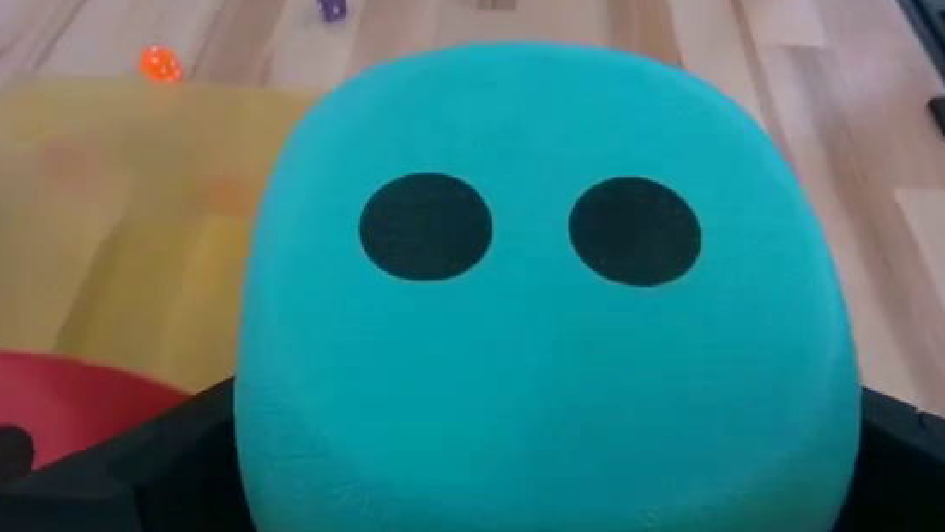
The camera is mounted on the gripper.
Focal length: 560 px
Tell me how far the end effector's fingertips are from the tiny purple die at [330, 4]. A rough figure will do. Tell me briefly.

roughly 27 centimetres

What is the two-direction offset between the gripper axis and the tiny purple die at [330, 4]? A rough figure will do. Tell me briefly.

It's 9 centimetres left and 9 centimetres up.

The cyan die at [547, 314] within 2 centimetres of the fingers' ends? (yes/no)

No.

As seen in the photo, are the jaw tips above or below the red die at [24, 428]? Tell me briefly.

In the photo, the jaw tips are above the red die at [24, 428].

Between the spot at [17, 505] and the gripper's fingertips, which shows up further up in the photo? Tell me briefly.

The gripper's fingertips are further up in the photo.

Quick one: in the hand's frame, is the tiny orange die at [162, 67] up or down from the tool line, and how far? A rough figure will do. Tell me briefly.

You need 6 centimetres up.

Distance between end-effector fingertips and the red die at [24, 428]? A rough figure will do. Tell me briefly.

Approximately 11 centimetres.

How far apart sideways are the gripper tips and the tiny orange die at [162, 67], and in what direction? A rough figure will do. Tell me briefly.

17 centimetres left, approximately.

